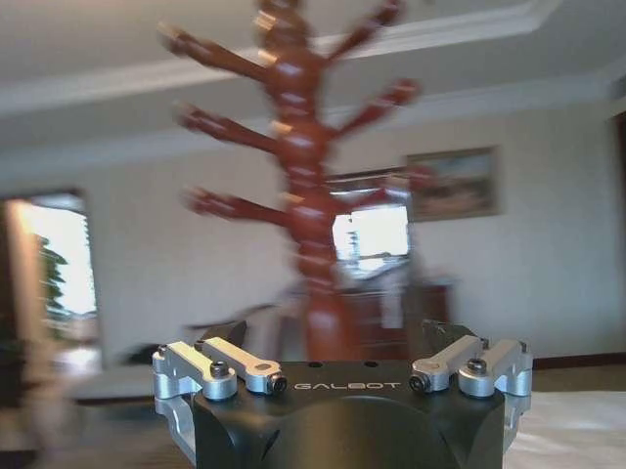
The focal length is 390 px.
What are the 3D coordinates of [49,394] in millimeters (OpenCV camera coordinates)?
(-2747, 1601, 3947)

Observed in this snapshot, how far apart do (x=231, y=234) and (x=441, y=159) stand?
6.672ft

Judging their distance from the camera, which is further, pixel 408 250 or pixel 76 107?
pixel 408 250

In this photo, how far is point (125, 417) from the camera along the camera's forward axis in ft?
10.518

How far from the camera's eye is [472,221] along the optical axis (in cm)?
340.7

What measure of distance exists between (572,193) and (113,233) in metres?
4.226

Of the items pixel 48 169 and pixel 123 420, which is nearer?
pixel 123 420

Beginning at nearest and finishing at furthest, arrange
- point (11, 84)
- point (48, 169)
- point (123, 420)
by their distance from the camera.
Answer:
point (11, 84)
point (123, 420)
point (48, 169)

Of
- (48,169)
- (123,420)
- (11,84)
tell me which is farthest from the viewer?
(48,169)

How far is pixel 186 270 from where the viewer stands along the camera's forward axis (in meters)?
3.657

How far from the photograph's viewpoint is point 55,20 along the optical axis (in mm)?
2022

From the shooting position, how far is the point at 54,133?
3.309 meters

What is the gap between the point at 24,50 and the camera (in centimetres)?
226.8

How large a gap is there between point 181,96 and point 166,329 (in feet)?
7.039

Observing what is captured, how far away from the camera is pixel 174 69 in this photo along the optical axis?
2.607 m

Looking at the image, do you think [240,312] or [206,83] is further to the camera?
[240,312]

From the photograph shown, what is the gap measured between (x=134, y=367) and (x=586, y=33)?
4.255 m

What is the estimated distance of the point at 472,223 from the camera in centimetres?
340.7

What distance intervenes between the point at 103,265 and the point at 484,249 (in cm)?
358.6

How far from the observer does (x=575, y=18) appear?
2.341 m

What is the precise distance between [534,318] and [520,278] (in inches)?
14.20

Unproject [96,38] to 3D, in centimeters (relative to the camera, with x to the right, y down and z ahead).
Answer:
(-127.2, -117.1, 222.0)

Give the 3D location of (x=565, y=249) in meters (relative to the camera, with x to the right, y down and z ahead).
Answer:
(2.181, 0.087, 3.328)
